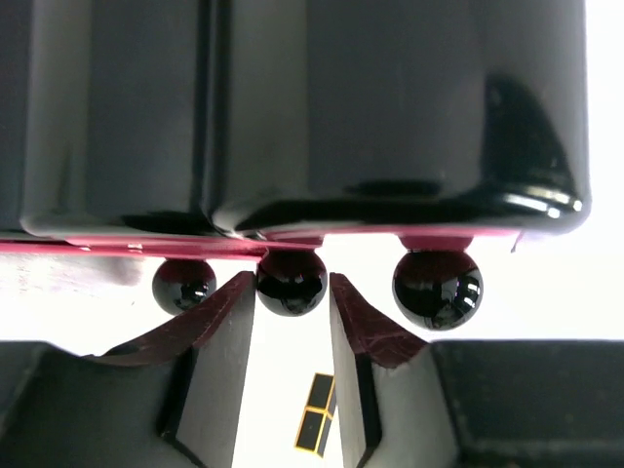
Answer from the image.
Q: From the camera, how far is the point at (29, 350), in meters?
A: Roughly 0.036 m.
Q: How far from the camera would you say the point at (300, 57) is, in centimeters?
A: Depth: 6.3 cm.
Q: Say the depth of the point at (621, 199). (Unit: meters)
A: I'd say 0.695 m.
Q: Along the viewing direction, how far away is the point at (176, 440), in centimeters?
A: The camera is 6.8 cm from the point at (176, 440).
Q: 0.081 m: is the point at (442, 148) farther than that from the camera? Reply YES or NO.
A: NO.
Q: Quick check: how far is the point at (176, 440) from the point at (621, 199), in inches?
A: I'd say 34.6 in.
